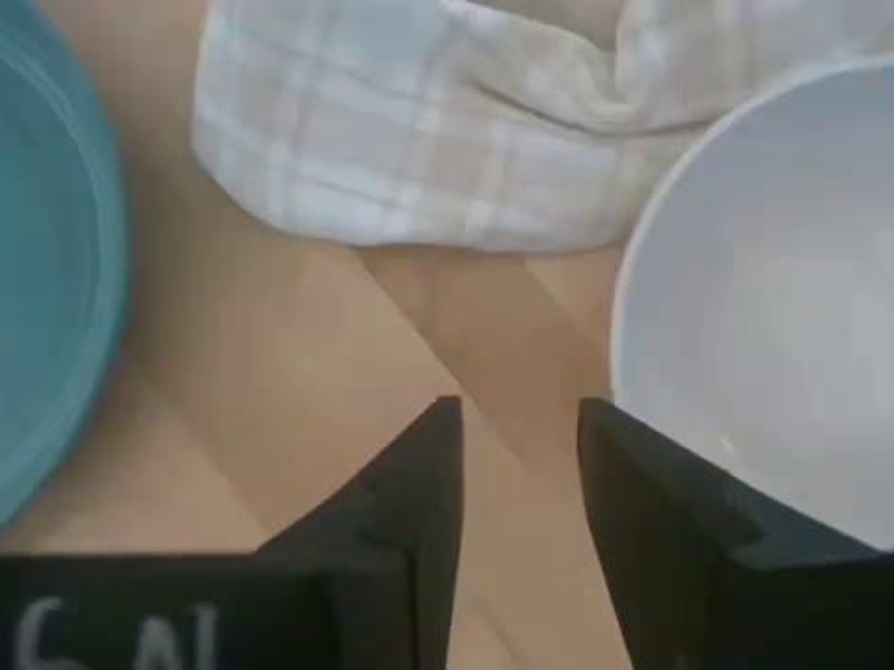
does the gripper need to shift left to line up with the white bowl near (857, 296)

no

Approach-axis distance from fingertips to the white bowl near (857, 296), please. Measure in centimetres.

11.9 cm

